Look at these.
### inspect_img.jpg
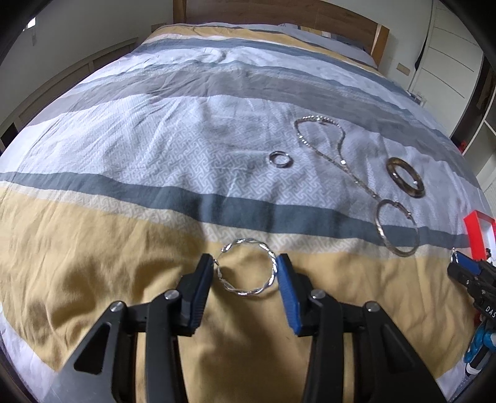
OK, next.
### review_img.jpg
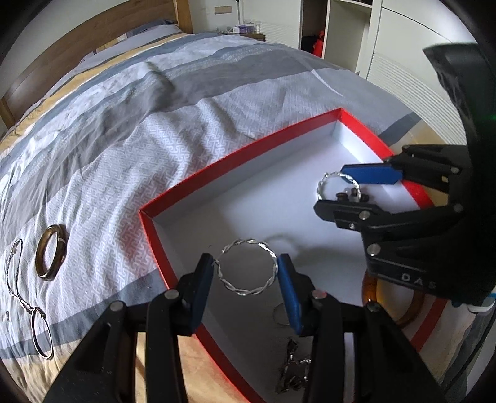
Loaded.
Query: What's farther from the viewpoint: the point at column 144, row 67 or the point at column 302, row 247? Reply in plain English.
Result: That would be the point at column 144, row 67.
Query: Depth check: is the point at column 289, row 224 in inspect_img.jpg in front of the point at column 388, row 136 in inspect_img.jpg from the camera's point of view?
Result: Yes
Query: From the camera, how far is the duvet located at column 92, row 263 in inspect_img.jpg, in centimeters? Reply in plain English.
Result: It's 10.1 cm away.
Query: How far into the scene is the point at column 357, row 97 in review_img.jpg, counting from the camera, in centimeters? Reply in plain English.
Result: Estimated at 23.0 cm.
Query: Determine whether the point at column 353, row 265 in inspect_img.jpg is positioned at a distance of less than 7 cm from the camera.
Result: No
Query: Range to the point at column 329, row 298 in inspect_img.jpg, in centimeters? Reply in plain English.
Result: Somewhere near 7.2 cm.
